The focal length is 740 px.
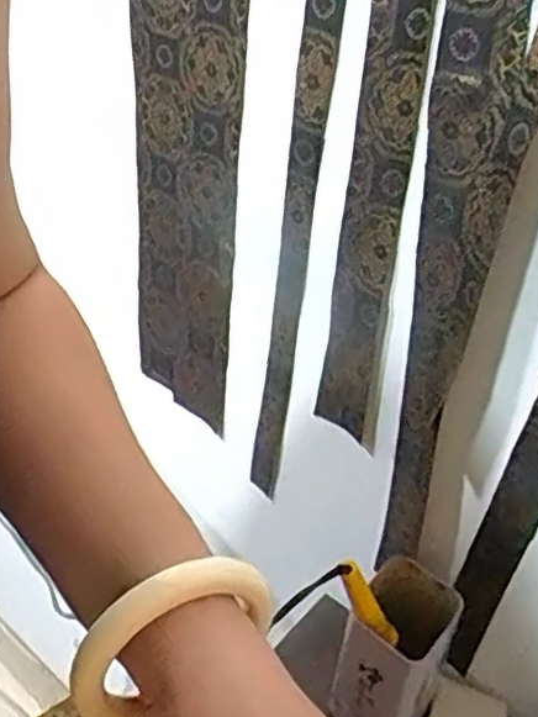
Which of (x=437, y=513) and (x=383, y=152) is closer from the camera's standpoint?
(x=383, y=152)

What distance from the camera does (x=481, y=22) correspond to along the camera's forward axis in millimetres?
381

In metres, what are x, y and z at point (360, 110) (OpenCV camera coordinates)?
(0.057, -0.153, 0.451)

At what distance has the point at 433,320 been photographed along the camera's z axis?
47.0 centimetres

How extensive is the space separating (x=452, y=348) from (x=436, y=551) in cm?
16.6

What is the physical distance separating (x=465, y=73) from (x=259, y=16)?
0.153 metres

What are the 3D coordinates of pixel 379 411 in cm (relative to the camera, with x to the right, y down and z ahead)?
(7.9, 3.8, 54.0)

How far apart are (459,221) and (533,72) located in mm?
94

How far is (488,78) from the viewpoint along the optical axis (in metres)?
0.388

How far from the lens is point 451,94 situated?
40.6 cm

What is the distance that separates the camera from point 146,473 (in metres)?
0.321

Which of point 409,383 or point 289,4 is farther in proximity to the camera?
point 409,383

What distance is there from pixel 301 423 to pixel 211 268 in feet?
0.477

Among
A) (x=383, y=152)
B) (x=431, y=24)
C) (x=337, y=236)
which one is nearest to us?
(x=431, y=24)

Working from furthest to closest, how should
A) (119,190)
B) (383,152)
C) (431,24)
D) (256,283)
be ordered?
(119,190), (256,283), (383,152), (431,24)

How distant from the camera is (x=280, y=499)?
653 mm

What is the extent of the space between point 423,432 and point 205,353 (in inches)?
8.52

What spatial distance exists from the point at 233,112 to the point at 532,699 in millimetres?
465

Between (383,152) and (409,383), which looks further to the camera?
(409,383)

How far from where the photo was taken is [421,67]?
0.412 m

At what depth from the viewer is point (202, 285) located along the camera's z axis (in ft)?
2.012

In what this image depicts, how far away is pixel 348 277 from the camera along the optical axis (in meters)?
0.506

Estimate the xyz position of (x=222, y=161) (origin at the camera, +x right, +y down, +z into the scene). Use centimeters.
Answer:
(-3.4, -14.7, 54.4)
